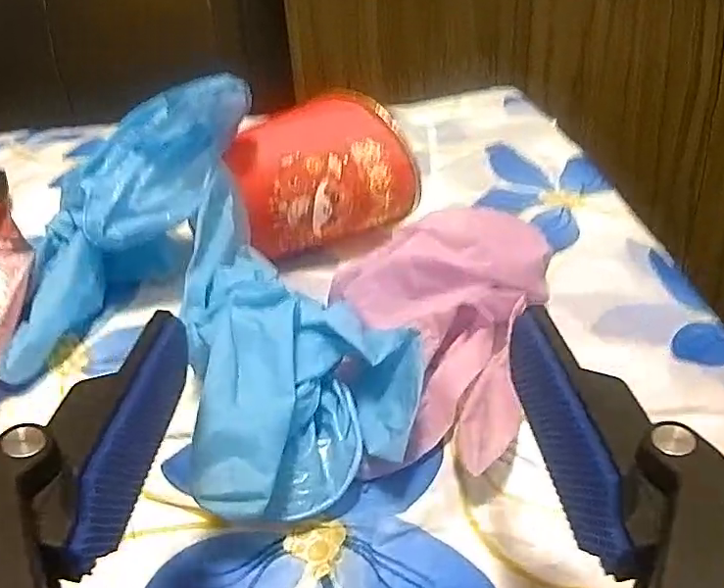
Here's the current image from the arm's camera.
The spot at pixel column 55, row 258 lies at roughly 0.208 m from the camera.
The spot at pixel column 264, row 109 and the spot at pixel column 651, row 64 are 0.556 m apart.
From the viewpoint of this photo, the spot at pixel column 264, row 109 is 0.872 m away.
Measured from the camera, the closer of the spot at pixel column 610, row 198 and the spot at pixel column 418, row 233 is the spot at pixel column 418, row 233.
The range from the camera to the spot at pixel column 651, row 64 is 0.642 m.
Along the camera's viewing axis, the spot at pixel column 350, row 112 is 0.256 m out.
